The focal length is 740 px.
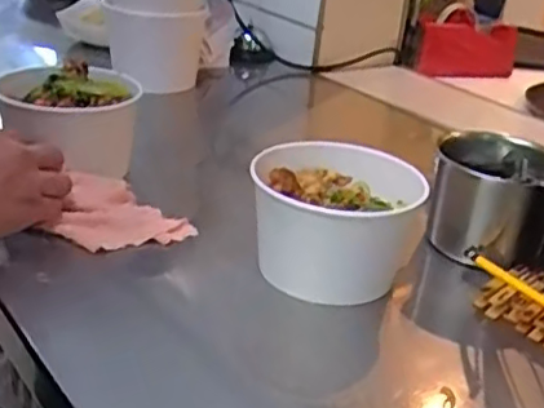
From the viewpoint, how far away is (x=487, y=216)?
2.065 feet

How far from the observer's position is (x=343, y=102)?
105.1 centimetres

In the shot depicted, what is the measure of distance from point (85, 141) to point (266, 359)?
0.27 meters

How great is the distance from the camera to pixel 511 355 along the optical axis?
527mm

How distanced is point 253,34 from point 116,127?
480 millimetres

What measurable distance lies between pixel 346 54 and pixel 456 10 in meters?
0.23

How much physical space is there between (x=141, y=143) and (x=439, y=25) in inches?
26.35

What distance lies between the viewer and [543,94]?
1214 mm

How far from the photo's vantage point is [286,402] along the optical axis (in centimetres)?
62.3

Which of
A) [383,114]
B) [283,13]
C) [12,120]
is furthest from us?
[283,13]

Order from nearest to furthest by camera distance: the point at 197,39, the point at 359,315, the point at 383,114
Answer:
the point at 359,315 < the point at 197,39 < the point at 383,114

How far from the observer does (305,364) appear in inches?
24.15

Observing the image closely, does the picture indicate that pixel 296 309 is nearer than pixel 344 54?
Yes

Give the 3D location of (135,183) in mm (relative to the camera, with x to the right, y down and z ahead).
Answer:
(-146, -21, 790)

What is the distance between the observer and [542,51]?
142.1 centimetres

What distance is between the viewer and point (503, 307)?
0.57 meters

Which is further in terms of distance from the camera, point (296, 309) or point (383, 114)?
point (383, 114)

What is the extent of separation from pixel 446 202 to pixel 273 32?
0.68m

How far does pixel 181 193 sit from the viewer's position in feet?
2.81

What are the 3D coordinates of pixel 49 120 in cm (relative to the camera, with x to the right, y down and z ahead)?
(-20.0, -7.5, 67.2)

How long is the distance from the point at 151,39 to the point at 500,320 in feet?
1.97

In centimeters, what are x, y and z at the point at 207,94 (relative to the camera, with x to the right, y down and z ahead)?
(-9.6, -16.2, 110.2)
